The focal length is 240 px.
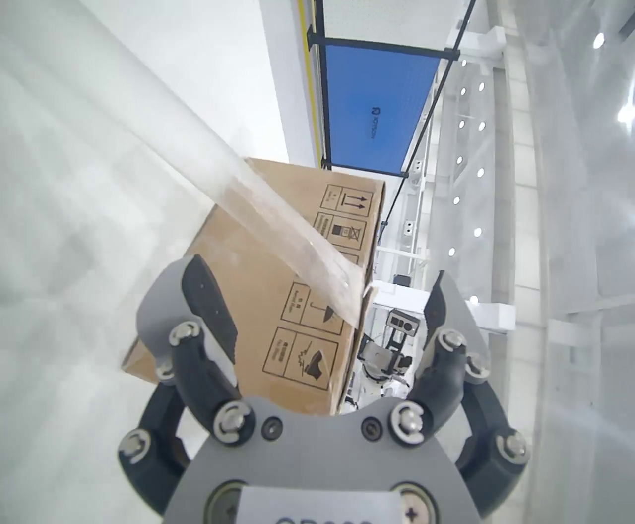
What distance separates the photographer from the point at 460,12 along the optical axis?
1425mm

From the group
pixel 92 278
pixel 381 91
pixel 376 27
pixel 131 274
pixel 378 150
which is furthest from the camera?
pixel 378 150

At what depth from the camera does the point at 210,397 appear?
0.201ft

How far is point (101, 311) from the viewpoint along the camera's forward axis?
144 mm

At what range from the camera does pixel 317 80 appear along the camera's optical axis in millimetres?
2229

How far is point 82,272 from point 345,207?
0.659ft

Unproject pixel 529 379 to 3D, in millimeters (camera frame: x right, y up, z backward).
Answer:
(4425, -2517, -4802)

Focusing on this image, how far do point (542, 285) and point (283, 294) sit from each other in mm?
7190

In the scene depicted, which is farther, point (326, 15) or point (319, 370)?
point (326, 15)

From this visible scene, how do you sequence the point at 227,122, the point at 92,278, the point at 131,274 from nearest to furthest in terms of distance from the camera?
the point at 92,278 < the point at 131,274 < the point at 227,122

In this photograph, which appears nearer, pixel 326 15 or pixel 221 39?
pixel 221 39

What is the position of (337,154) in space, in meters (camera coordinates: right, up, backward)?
(0.173, 1.381, -2.993)

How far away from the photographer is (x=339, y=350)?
173 millimetres

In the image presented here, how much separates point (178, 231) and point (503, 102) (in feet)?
28.495

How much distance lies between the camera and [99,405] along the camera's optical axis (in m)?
0.152

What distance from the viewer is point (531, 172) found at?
17.474 ft

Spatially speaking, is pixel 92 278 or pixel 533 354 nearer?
pixel 92 278

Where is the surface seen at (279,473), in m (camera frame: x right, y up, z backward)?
(-0.010, -0.049, -0.053)

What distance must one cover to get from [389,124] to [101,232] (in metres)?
2.800

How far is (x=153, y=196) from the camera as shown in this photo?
0.537ft

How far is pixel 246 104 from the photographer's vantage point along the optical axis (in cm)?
24.7

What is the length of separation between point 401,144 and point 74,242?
297.9cm

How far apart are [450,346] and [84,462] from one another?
0.244m
